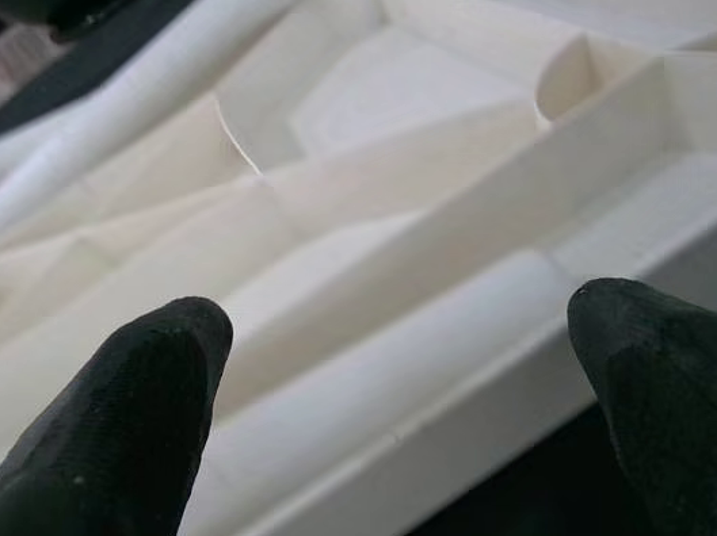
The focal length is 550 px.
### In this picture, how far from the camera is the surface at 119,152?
~0.293 m

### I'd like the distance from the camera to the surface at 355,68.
~0.291 m

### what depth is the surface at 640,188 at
~0.153 m

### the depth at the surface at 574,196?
~0.155 m

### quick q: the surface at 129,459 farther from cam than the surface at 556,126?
no

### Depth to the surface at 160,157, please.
~0.276 m

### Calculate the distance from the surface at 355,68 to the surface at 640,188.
~0.181 m

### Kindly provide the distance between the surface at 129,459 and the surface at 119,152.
~0.263 m

